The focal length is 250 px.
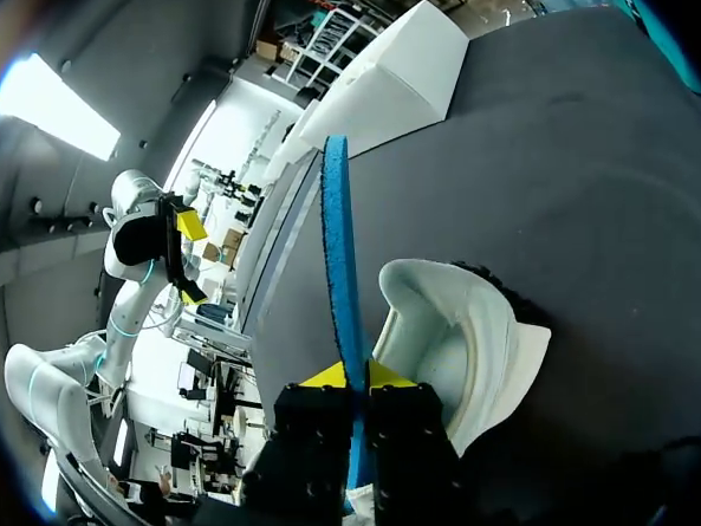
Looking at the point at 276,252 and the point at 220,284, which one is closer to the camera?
the point at 276,252

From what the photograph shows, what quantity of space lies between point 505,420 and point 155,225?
43.4 centimetres

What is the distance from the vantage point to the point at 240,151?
3973 millimetres

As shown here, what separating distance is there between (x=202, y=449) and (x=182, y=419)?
2006mm

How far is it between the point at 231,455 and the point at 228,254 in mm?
3541

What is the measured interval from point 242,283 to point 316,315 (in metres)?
1.27

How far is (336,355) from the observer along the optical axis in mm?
342

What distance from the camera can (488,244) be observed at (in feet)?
0.66

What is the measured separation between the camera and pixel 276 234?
108.9 centimetres

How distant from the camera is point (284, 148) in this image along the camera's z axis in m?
1.40

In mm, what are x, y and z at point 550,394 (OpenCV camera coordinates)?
(136, 89, 110)

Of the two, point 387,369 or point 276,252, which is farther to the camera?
point 276,252

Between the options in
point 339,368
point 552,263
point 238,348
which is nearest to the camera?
point 339,368

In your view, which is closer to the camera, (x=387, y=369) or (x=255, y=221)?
(x=387, y=369)

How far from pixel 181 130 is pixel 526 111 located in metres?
5.02

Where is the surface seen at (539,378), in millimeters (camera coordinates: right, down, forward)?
(131, 80, 121)

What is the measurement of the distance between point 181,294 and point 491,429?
14.78 inches

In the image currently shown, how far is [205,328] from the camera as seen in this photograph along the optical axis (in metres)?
1.69

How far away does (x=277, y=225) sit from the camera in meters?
1.15

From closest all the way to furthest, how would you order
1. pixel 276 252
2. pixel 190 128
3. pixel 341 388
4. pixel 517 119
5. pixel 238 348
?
pixel 341 388
pixel 517 119
pixel 276 252
pixel 238 348
pixel 190 128

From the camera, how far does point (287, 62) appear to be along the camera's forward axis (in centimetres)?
355.1

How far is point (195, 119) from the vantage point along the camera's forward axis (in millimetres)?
3338

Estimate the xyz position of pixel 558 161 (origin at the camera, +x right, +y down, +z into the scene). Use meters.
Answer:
(0.189, -0.096, 0.153)
